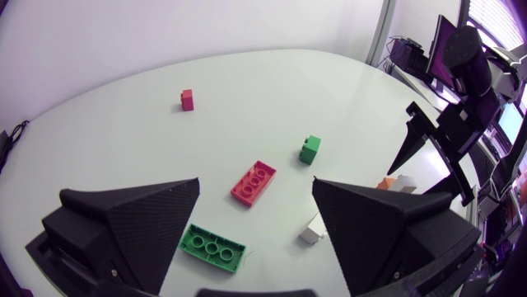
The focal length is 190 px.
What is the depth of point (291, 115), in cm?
37.4
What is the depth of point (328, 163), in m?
0.287
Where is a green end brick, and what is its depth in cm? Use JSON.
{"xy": [310, 148], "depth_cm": 26.5}
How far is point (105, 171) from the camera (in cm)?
22.2
